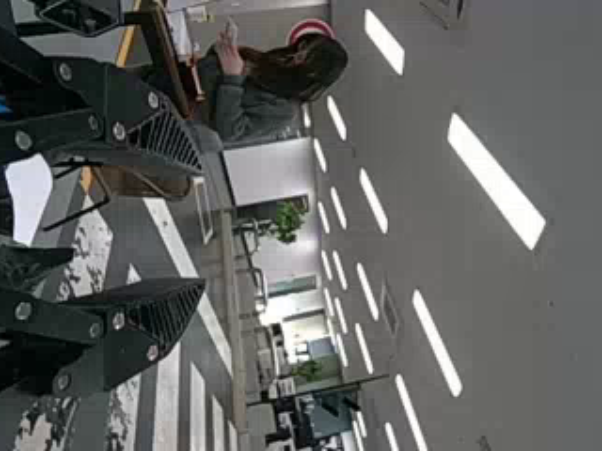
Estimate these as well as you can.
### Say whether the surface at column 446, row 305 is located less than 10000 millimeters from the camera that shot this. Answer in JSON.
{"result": true}

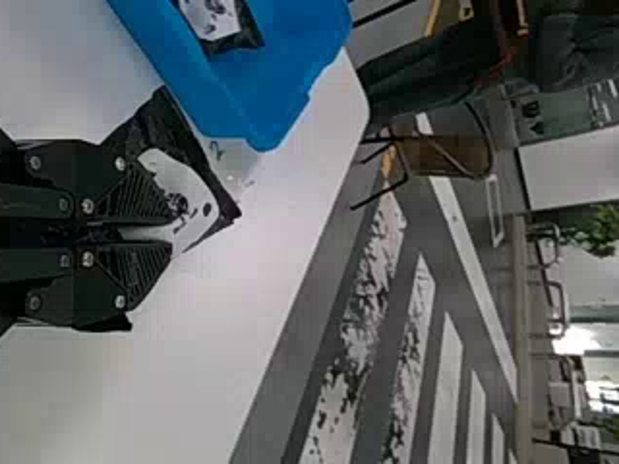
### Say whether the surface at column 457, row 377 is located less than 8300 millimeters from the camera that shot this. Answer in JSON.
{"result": true}

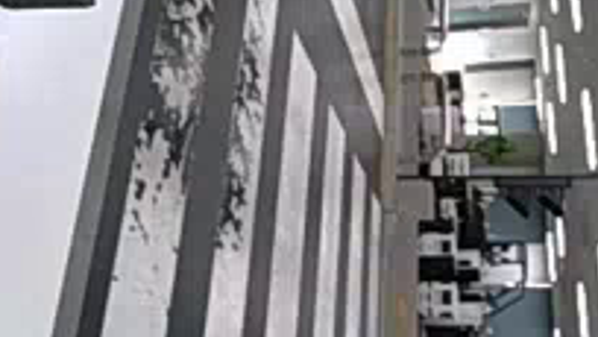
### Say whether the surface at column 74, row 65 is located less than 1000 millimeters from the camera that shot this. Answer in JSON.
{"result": true}

